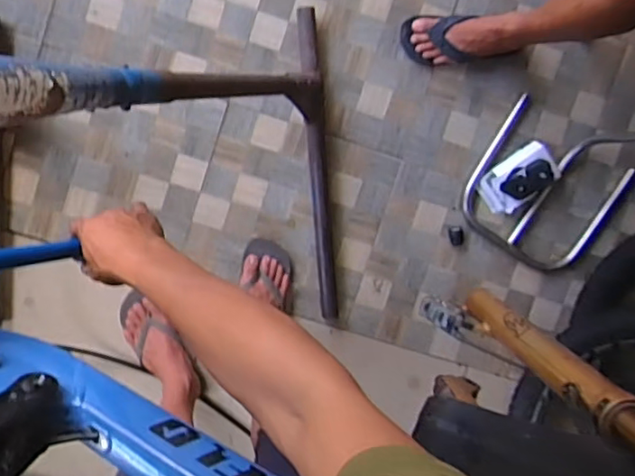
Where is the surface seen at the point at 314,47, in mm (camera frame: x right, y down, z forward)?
(-8, -391, 1156)

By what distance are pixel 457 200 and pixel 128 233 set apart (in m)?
0.891

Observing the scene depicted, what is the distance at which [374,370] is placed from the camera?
1.344 metres

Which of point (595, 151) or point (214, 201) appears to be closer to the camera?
point (214, 201)

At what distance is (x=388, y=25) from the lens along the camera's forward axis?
46.87 inches

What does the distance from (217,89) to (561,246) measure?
941mm

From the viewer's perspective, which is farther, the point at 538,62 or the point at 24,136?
the point at 538,62

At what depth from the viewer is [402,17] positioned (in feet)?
3.922

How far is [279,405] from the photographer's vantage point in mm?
436

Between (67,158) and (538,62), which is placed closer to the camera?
(67,158)

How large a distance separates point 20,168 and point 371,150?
0.739 meters

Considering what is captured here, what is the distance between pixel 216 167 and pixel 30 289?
1.578ft

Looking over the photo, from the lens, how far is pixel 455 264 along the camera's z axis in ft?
4.359

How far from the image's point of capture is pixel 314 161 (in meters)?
1.202

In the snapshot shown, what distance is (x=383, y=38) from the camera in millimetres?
1189

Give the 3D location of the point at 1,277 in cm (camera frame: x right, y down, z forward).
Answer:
(-65.7, 8.2, 114.8)

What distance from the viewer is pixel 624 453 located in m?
0.591

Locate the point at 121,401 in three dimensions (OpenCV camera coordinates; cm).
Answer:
(-16.8, 13.8, 49.1)

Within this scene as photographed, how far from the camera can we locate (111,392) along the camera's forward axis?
0.498 meters

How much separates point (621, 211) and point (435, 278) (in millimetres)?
462

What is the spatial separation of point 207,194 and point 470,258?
597mm
